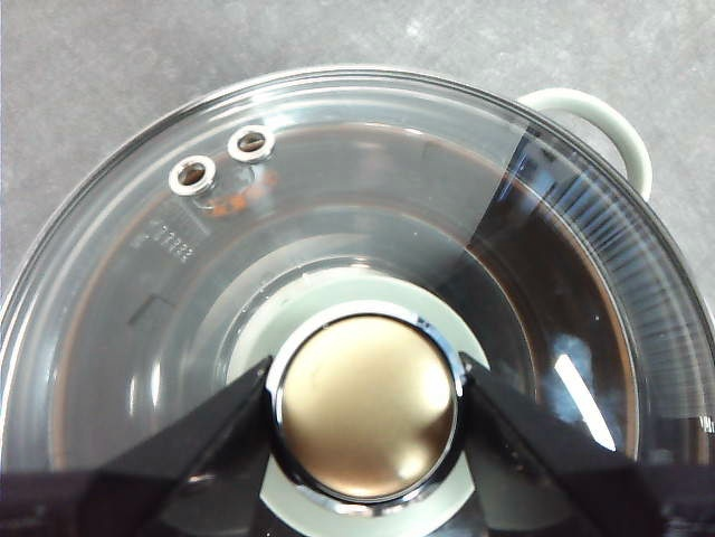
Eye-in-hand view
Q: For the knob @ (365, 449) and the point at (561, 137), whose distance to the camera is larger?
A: the point at (561, 137)
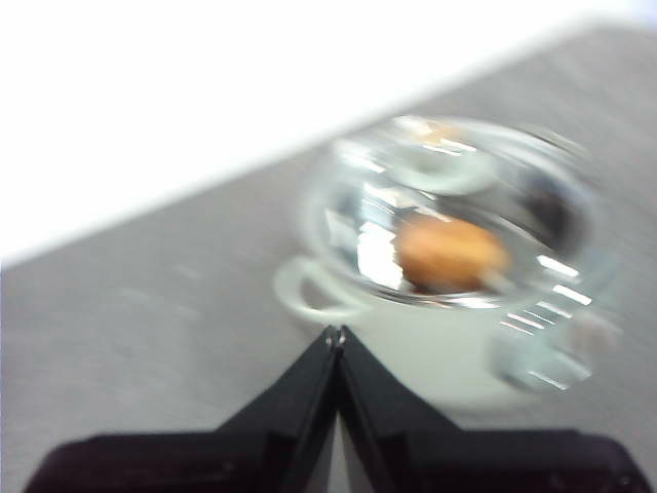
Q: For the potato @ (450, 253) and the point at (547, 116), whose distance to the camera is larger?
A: the point at (547, 116)
